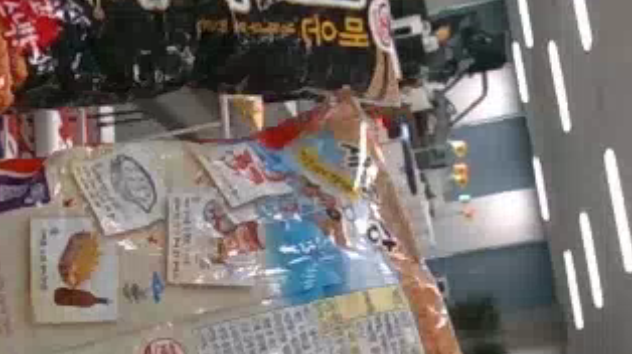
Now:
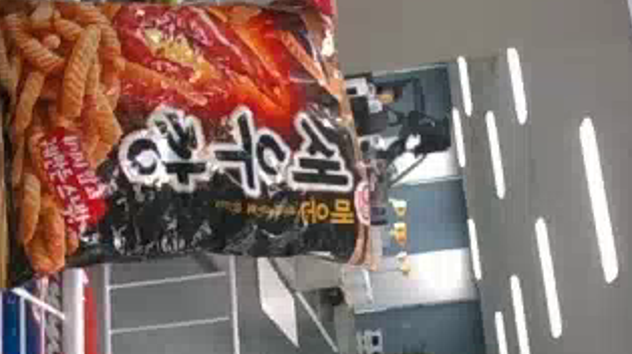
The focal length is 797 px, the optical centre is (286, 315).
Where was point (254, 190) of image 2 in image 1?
[241, 3]
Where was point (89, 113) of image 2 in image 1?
out of view
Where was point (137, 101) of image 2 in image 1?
out of view
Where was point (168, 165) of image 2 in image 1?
out of view
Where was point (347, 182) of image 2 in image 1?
out of view
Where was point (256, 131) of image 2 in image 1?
out of view
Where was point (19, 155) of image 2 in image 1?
out of view
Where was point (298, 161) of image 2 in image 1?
out of view
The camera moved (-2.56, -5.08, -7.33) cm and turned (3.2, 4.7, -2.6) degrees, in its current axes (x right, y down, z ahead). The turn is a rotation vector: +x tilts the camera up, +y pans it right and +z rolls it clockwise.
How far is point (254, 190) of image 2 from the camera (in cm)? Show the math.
Match in image 1: (241, 3)
Lens distortion: small
Corrected for the turn = (241, 3) rotated by (-3.2, -4.7, 2.6) degrees = (190, 48)
Parallax in y = 48 - 190 = -142 px
Pixels from centre = 48 - 315 = -267 px
Depth = (focal length · move down - pixels from centre · move ahead) / parallax = (797 · (-5.08) - (-267) · (-7.33)) / (-142) = (-4048.76 - 1957.11) / (-142) = -6005.87 / (-142) = 42.3 cm
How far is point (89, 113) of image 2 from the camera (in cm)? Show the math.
Match in image 1: out of view, so can't triangulate
Depth ≈ 38.9 cm
